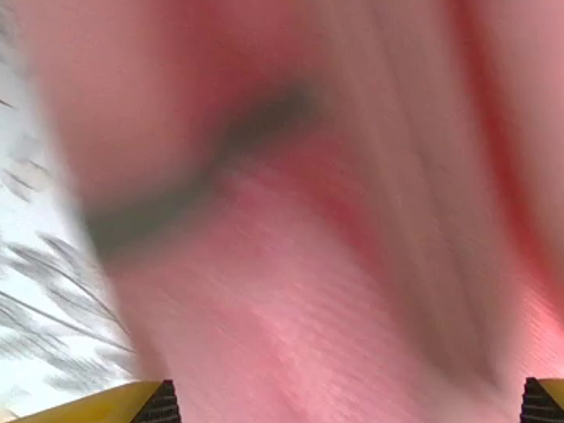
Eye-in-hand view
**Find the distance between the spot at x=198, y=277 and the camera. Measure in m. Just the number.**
0.178

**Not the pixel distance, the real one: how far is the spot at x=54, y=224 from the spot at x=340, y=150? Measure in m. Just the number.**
0.079

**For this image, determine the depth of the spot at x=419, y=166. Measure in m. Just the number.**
0.184

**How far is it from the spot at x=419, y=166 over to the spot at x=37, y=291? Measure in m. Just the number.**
0.111

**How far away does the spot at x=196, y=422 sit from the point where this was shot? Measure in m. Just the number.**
0.186

